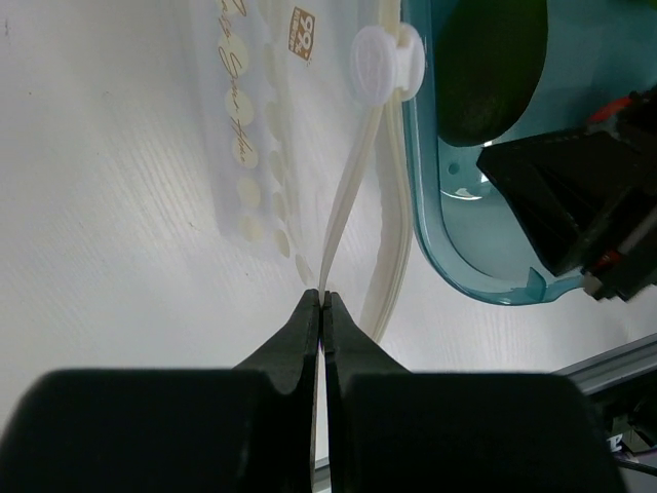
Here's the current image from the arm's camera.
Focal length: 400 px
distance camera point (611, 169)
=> approx. 155 mm
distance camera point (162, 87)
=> approx. 227 mm
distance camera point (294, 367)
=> approx. 79 mm
